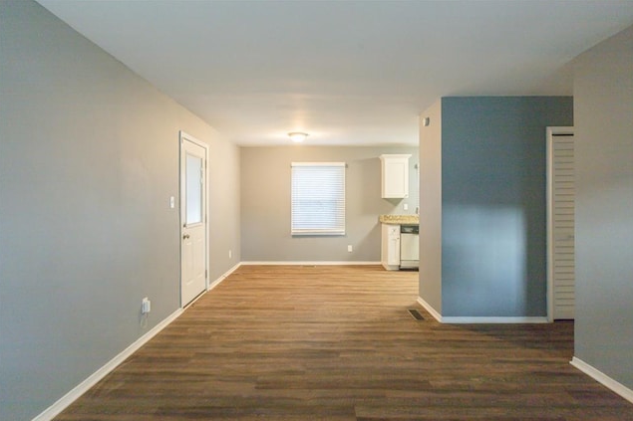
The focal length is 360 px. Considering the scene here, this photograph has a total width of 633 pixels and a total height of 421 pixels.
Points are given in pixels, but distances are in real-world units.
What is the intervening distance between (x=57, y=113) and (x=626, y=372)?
407 cm

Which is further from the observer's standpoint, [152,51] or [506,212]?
[506,212]

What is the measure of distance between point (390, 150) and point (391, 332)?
15.6 ft

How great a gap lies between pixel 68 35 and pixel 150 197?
5.12 feet

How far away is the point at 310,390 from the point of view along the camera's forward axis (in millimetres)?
2496

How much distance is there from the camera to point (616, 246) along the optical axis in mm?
2471

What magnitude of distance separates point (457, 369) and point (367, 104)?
2848mm

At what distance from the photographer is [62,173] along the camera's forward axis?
2264mm

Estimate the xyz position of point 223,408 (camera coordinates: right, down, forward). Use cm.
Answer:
(-59, 127, 229)

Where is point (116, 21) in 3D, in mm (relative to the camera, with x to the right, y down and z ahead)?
(-1267, -1198, 2268)

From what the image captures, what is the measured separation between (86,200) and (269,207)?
5.16 m

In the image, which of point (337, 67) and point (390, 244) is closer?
point (337, 67)

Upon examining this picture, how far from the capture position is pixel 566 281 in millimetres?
3879

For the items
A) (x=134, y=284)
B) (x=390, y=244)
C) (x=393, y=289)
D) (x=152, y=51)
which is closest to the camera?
(x=152, y=51)

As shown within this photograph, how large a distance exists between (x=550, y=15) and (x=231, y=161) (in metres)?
5.57

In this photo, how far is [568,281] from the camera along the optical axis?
12.7 feet

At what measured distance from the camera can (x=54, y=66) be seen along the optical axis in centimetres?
220

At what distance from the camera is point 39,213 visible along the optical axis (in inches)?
81.5

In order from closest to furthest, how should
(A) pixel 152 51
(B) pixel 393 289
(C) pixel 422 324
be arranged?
1. (A) pixel 152 51
2. (C) pixel 422 324
3. (B) pixel 393 289

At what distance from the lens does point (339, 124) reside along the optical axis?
5.27 meters

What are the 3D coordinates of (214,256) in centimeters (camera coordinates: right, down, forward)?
(-163, 73, 574)

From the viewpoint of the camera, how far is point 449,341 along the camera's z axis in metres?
3.36

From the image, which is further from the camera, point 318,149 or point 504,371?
point 318,149
